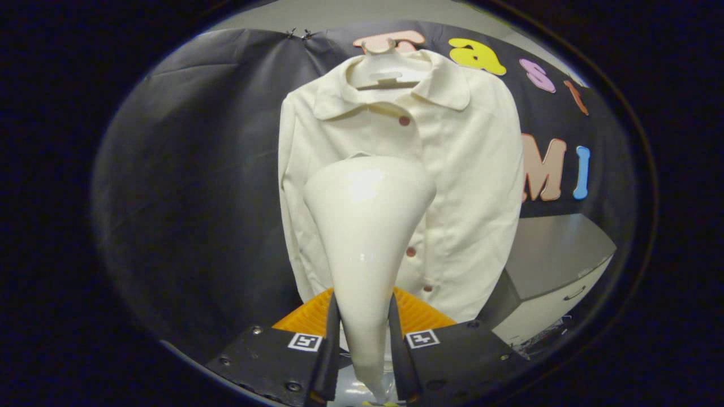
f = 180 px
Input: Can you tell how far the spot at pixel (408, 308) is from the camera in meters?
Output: 0.096 m
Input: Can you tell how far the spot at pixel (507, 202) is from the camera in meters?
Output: 0.182 m
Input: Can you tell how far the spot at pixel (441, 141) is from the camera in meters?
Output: 0.184 m
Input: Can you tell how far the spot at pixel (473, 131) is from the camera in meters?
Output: 0.168 m
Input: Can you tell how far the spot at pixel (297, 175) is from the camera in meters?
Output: 0.243 m
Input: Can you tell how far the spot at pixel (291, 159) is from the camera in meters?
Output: 0.243 m
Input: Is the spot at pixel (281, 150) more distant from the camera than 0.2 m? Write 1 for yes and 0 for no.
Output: 1
